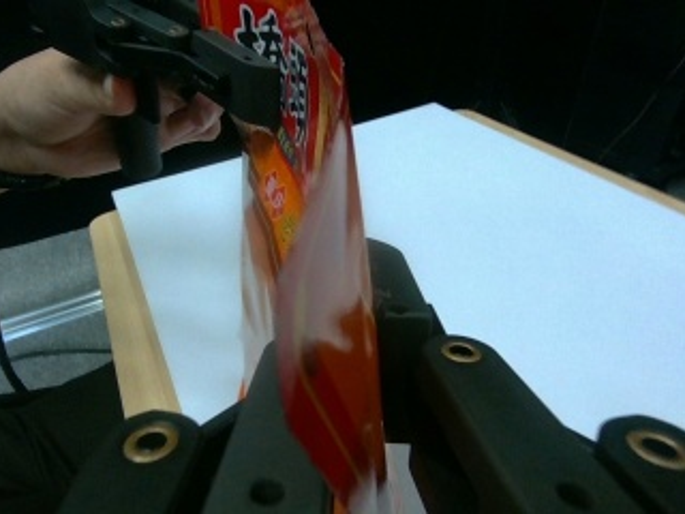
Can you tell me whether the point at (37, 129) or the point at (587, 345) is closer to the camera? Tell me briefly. Going with the point at (37, 129).
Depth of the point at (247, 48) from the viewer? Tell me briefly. Somewhere near 161 mm.
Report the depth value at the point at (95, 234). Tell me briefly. About 509 mm.
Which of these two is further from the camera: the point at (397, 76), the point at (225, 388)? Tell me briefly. It would be the point at (397, 76).
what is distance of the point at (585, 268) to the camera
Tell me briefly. Depth: 423 mm.
